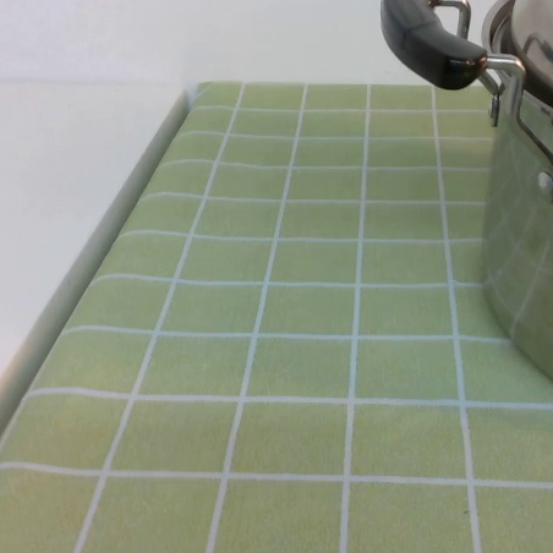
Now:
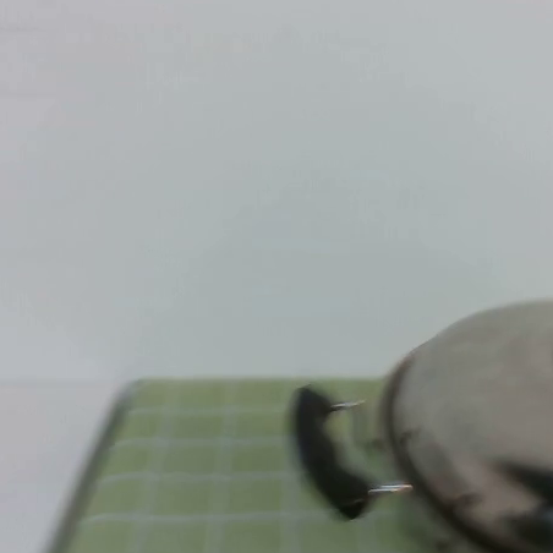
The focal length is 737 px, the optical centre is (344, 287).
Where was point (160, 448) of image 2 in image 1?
[227, 141]
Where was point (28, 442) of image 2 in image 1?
[89, 130]
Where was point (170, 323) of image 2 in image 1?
[236, 7]
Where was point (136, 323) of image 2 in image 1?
[199, 6]
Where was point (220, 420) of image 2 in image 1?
[292, 119]
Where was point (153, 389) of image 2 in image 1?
[220, 90]
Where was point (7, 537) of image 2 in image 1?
[67, 208]
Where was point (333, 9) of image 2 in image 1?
out of view
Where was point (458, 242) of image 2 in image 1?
out of view
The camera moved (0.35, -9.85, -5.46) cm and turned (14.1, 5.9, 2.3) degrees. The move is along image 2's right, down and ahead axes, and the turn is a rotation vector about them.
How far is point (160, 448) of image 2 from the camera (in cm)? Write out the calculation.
Match in image 1: (227, 141)
Lens distortion: small
Corrected for the turn = (227, 141) rotated by (-14.1, -5.9, -2.3) degrees = (148, 330)
Shift in y = 330 - 448 = -118 px
Pixels from centre = 330 - 287 = 43 px
Depth = (focal length * move down - pixels from centre * move ahead) / shift = (737 * (-9.85) - 43 * (-5.46)) / (-118) = (-7259.45 - (-234.78)) / (-118) = -7024.67 / (-118) = 59.5 cm
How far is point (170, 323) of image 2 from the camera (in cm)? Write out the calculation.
Match in image 1: (236, 7)
Lens distortion: small
Corrected for the turn = (236, 7) rotated by (-14.1, -5.9, -2.3) degrees = (158, 203)
Shift in y = 203 - 323 = -120 px
Pixels from centre = 203 - 287 = -84 px
Depth = (focal length * move down - pixels from centre * move ahead) / shift = (737 * (-9.85) - (-84) * (-5.46)) / (-120) = (-7259.45 - 458.64) / (-120) = -7718.09 / (-120) = 64.3 cm
